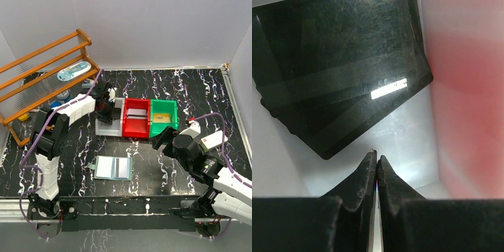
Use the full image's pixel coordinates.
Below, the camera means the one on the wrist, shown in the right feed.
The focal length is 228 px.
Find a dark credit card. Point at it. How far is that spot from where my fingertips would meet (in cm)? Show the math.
Where the fingertips would meet: pixel (375, 155), depth ≈ 14.9 cm
Dark credit card: pixel (329, 73), depth ≈ 12.5 cm
Ahead = object depth − fingertip depth = 12.5 − 14.9 = -2.4 cm
Right of the fingertips ≈ -2.5 cm
Down from the fingertips ≈ -4.8 cm
Straight-line distance = √(ahead² + right² + down²) = √((-2.4)² + (-2.5)² + (-4.8)²) = 5.9 cm
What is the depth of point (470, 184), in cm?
13.5
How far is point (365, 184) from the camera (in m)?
0.089
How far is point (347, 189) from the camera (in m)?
0.083
